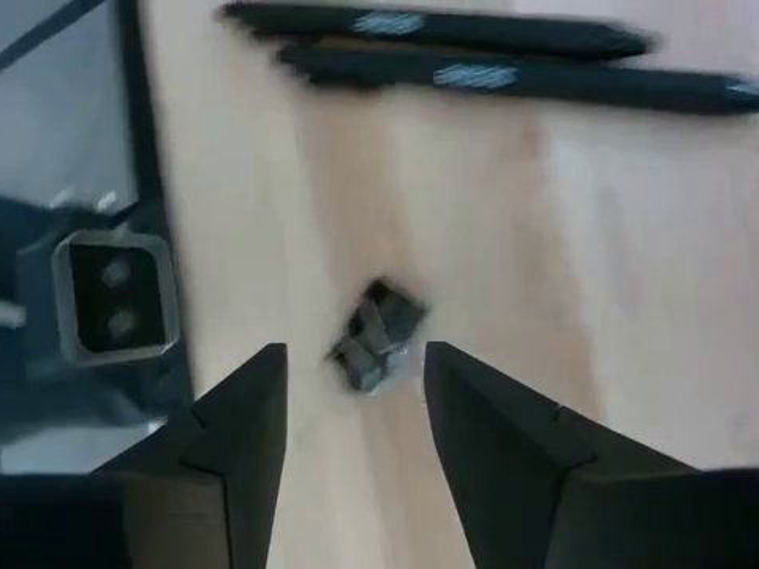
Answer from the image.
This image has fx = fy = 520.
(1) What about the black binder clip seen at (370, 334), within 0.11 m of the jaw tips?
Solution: Yes.
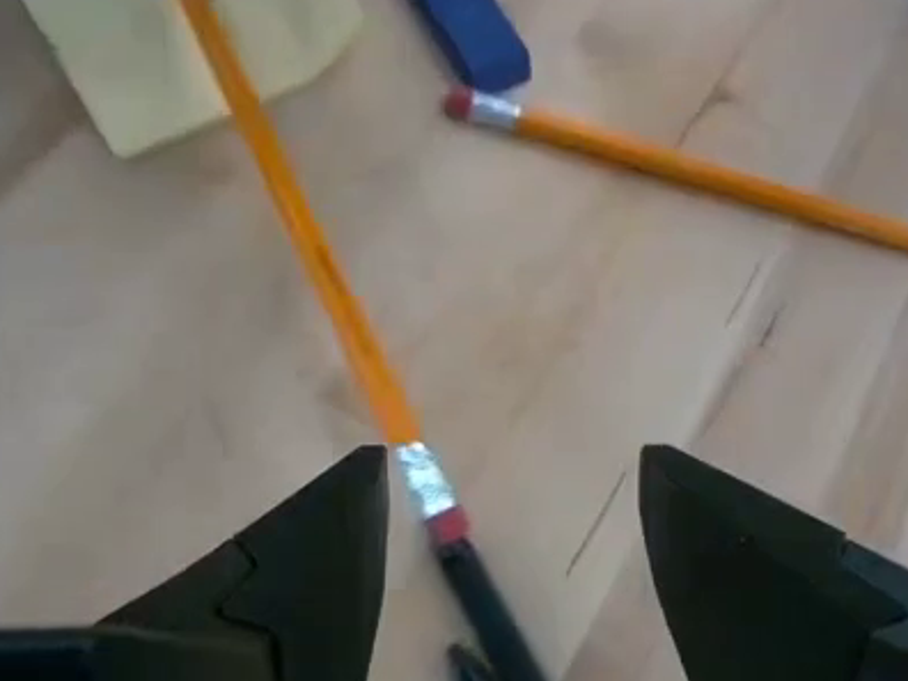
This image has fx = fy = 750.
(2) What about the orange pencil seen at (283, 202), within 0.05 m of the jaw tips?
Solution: No.
